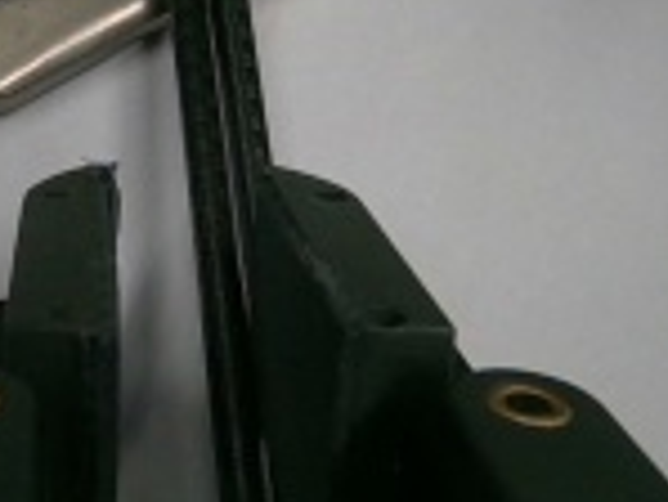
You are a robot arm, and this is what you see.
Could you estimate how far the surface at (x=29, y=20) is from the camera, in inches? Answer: 5
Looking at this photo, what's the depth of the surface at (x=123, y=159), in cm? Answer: 13
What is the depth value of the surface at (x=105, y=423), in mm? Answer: 75
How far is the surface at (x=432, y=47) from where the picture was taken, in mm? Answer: 157
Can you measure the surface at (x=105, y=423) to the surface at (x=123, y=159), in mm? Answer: 63
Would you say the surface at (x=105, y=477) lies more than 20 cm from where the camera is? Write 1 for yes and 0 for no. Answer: 0
